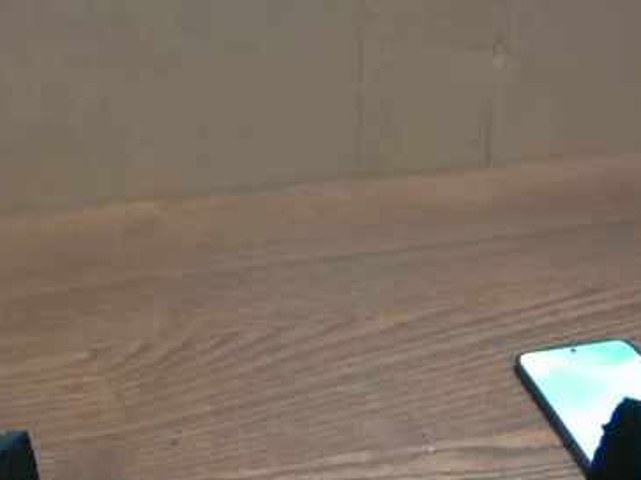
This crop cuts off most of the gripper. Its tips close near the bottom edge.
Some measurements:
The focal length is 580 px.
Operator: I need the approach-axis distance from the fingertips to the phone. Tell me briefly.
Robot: 20.2 cm ahead.
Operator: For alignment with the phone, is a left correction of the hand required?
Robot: No
